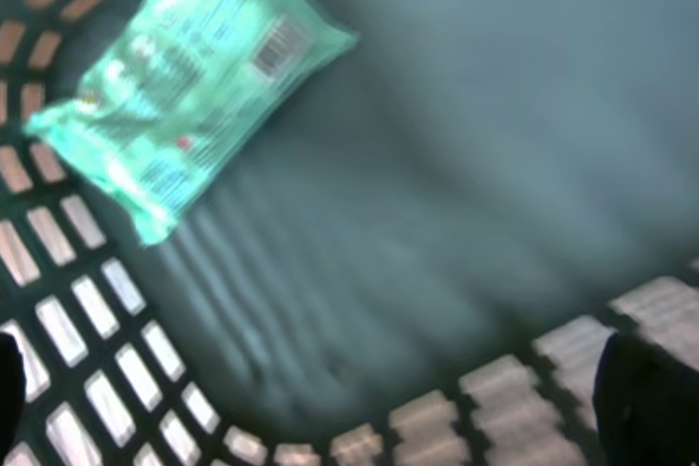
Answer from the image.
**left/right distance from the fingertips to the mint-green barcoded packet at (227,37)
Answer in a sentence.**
The side-to-side move that centers the gripper on the mint-green barcoded packet at (227,37) is 3 cm to the left.

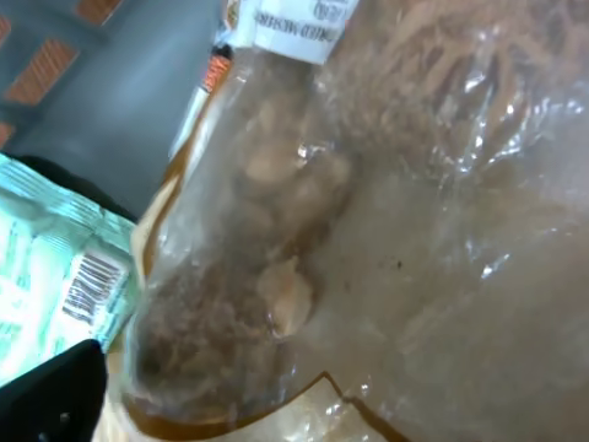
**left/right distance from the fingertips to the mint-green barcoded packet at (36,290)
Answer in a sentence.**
The side-to-side move that centers the gripper on the mint-green barcoded packet at (36,290) is 9 cm to the left.

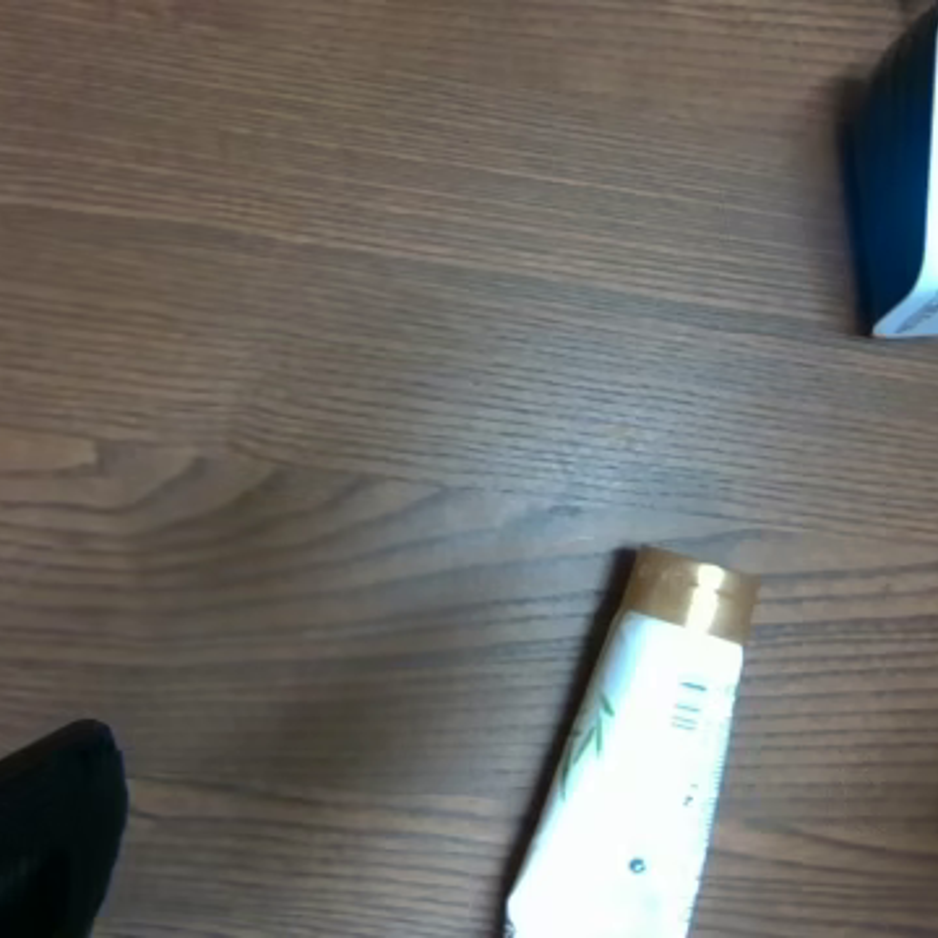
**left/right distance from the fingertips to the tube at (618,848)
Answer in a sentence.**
The side-to-side move that centers the gripper on the tube at (618,848) is 2 cm to the right.

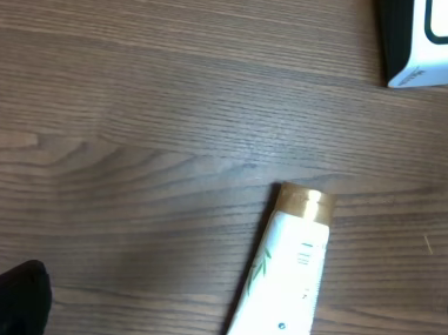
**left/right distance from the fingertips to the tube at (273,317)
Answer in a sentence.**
The side-to-side move that centers the gripper on the tube at (273,317) is 2 cm to the right.

